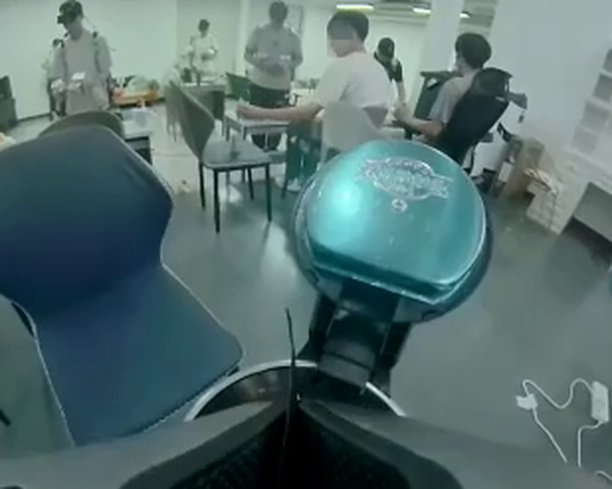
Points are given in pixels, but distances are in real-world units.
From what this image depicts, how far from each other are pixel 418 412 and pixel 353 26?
74.85 inches

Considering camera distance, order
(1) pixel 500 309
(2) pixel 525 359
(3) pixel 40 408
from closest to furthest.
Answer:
(3) pixel 40 408
(2) pixel 525 359
(1) pixel 500 309

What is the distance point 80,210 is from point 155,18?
7.764 metres

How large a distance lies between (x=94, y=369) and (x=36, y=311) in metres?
0.211

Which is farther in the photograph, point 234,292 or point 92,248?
point 234,292

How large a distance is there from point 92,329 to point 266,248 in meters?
1.219

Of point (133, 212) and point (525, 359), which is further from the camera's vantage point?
point (525, 359)

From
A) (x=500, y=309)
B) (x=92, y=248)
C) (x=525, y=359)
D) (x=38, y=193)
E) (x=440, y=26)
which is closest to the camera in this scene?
(x=38, y=193)

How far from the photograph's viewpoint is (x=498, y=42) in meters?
3.143

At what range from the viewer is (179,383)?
596 millimetres

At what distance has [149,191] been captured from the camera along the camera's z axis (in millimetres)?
694

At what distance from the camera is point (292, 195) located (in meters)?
2.400

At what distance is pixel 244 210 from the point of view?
6.919ft

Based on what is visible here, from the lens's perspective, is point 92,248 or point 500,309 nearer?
point 92,248

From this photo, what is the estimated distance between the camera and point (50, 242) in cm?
55.6

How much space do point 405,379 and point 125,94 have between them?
6.856 metres

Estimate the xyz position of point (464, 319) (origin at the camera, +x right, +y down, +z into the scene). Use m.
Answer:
(0.920, 0.429, 1.606)

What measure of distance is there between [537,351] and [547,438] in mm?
565

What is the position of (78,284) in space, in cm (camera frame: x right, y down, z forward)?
(-56.9, 9.6, 63.4)

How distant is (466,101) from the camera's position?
1.761m

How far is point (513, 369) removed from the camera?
134.3cm

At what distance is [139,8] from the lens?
5267 millimetres

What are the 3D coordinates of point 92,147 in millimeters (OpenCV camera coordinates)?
(-490, -229, 586)
